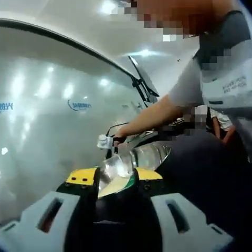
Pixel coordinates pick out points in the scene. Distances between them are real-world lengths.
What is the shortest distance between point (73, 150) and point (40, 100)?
0.38m

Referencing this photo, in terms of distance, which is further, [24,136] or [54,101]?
[54,101]

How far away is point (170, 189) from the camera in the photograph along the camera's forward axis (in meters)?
0.07

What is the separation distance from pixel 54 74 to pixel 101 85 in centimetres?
64.0

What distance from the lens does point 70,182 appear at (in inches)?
2.90

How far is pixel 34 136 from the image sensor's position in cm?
42.1

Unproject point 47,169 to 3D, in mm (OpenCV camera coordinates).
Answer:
(-377, 221, 419)

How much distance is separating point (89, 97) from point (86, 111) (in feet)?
0.59

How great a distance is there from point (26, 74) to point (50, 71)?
0.23 meters

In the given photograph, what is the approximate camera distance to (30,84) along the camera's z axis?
480mm

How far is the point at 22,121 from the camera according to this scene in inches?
15.05

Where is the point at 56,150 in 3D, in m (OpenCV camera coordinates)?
(-0.373, 0.137, 0.508)

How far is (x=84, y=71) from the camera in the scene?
1.08 meters

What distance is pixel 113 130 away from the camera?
3.469 feet

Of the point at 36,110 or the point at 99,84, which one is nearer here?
the point at 36,110

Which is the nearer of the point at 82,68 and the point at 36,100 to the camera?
the point at 36,100

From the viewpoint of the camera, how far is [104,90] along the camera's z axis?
4.106 ft

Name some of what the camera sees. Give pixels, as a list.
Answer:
- metal bowl (144, 156)
